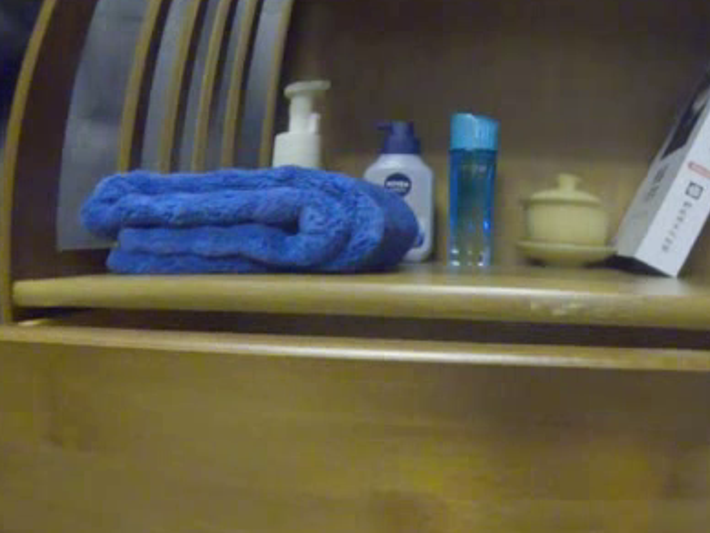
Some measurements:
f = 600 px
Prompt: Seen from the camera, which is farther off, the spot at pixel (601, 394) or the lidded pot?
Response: The lidded pot is more distant.

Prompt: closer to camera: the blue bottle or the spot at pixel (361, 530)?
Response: The spot at pixel (361, 530) is closer to the camera.

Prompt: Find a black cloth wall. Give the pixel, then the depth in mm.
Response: I can't see the black cloth wall here.

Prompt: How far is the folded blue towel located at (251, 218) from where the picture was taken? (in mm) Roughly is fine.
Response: About 300 mm from the camera.

